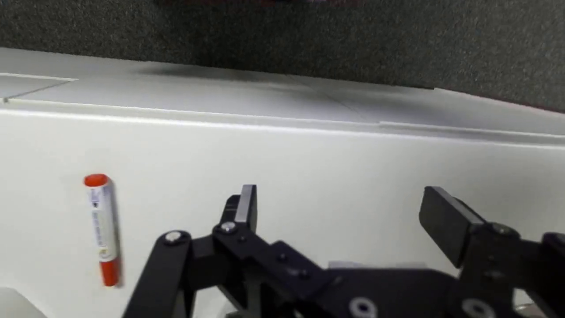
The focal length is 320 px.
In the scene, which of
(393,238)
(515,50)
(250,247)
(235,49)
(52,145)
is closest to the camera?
(250,247)

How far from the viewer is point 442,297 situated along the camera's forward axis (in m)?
0.090

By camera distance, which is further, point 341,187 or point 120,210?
point 341,187

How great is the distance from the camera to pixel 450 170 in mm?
402

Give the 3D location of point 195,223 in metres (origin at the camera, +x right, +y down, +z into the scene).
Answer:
(-0.098, 0.071, 0.361)

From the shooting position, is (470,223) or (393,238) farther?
(393,238)

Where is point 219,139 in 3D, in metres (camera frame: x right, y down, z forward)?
(-0.065, -0.020, 0.329)

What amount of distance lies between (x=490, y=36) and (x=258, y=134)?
153.5cm

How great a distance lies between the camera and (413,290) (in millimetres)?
92

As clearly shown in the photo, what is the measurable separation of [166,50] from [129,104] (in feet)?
3.533

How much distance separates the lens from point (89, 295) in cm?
37.2

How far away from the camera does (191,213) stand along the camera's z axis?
355mm

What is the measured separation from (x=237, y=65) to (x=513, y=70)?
50.05 inches

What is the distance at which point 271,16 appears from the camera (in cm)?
129.8

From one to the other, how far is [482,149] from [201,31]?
45.97 inches

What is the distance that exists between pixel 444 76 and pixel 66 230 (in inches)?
61.06

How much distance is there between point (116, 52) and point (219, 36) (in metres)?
0.406

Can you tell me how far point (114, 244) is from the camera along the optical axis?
1.156ft

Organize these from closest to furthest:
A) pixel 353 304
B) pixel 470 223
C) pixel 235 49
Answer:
1. pixel 353 304
2. pixel 470 223
3. pixel 235 49

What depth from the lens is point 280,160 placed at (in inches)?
13.83

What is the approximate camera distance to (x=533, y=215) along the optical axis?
45.7 centimetres

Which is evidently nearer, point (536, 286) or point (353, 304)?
point (353, 304)

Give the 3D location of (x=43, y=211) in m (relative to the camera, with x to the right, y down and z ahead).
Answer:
(-0.240, 0.052, 0.325)
